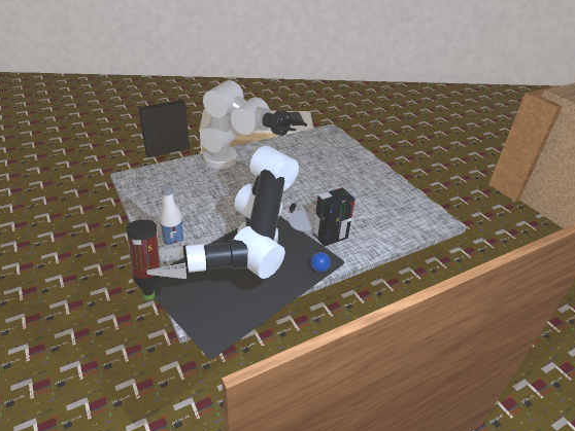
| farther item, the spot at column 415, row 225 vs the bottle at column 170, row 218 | the spot at column 415, row 225 |
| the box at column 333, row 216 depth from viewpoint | 1.35 meters |
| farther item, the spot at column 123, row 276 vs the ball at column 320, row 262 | the spot at column 123, row 276 |
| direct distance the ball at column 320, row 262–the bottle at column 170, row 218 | 0.44 meters |
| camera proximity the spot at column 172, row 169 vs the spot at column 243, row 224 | the spot at column 243, row 224 |
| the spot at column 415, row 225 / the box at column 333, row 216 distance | 0.34 meters |
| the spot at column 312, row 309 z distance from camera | 2.15 meters |
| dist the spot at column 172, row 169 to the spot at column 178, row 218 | 0.49 meters |
